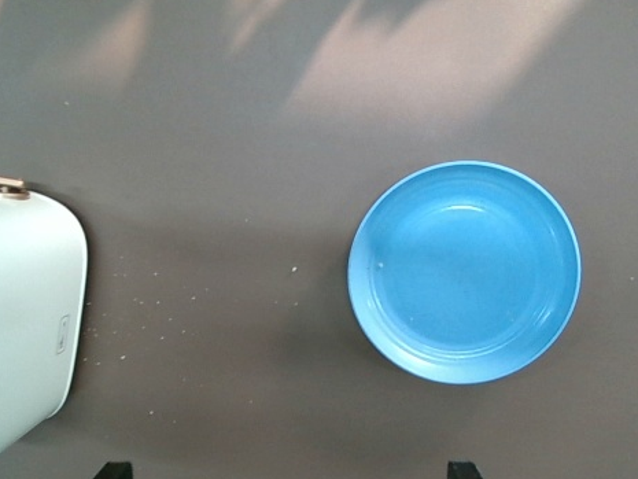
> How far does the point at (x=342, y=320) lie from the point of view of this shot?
Close to 50.3 cm.
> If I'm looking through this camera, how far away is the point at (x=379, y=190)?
Close to 48.1 cm.
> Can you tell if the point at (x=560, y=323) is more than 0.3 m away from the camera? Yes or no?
yes
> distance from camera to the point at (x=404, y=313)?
Close to 48.7 cm.
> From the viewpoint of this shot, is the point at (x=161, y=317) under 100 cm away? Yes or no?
yes
